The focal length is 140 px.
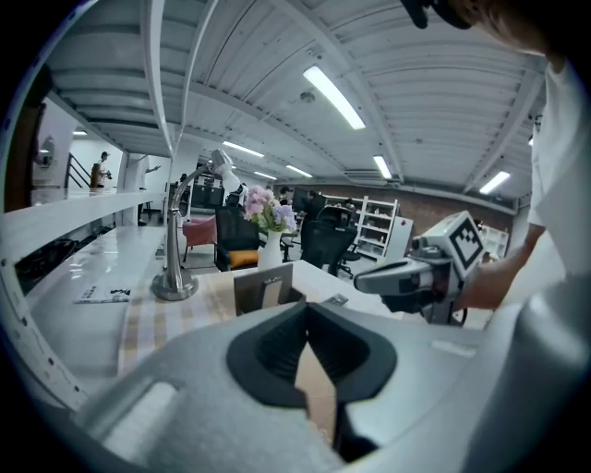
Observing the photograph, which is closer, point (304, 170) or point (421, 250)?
point (421, 250)

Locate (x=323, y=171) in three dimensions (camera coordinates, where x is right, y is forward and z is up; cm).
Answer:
(82.3, 494.5, 237.4)

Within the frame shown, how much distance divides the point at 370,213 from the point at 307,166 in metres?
2.84

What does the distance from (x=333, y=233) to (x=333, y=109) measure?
2.30 m

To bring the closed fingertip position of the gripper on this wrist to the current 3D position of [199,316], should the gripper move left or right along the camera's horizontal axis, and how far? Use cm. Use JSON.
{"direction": "left", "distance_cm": 26.9}

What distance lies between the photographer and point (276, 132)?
2.96 m

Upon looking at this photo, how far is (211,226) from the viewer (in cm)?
194.6

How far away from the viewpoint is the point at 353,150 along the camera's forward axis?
10.311 feet

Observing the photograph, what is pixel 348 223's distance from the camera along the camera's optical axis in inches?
46.00

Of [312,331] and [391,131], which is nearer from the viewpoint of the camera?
[312,331]

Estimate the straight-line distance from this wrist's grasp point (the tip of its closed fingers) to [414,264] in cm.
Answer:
15.5

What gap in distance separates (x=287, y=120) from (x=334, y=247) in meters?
2.86

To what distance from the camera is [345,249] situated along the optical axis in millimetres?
1317

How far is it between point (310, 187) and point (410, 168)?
361.5 cm

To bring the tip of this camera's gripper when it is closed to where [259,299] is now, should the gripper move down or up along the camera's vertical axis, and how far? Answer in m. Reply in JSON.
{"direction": "down", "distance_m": 0.059}

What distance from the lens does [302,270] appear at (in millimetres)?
712

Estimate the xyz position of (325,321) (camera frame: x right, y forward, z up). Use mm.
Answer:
(16, 83, -58)

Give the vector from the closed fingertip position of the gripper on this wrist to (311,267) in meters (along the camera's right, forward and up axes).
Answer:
(0.048, 0.662, -0.134)

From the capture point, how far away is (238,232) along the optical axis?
137.0 centimetres

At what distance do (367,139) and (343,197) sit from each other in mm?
2601

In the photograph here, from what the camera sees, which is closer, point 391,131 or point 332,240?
point 332,240

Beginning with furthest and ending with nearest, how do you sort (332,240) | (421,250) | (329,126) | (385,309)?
1. (329,126)
2. (332,240)
3. (385,309)
4. (421,250)

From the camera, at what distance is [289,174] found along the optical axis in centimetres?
525.9

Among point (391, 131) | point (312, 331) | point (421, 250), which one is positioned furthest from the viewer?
point (391, 131)

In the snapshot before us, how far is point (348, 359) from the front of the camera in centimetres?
6.2

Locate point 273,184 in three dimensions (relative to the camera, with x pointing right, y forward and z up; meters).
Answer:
(-1.142, 5.451, 2.052)

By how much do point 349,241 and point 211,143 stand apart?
5213mm
